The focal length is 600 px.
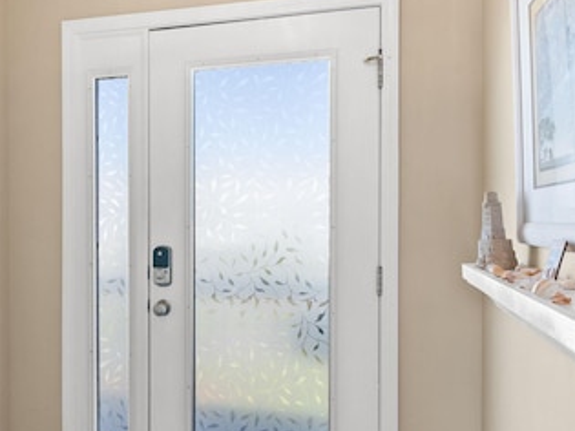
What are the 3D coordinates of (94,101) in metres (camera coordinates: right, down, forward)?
(-0.83, -0.49, 2.48)

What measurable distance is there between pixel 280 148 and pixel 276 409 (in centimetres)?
102

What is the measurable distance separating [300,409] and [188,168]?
104 centimetres

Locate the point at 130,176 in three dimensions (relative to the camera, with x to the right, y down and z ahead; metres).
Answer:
(-0.66, -0.16, 2.42)

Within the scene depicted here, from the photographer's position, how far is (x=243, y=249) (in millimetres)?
2367

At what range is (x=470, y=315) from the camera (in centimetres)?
226

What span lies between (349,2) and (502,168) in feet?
2.82

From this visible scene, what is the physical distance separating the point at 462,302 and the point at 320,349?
539 mm

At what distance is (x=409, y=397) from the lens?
228 centimetres

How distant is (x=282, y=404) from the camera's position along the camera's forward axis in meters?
2.34

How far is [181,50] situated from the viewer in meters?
2.41

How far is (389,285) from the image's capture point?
2289 mm

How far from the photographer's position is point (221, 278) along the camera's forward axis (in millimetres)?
2383

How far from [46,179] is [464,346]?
5.91ft

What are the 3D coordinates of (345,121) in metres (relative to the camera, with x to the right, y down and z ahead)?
(0.21, -0.35, 2.32)

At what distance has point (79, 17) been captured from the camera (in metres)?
2.49

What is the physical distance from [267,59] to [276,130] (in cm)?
28

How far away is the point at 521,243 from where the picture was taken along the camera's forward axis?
5.48ft
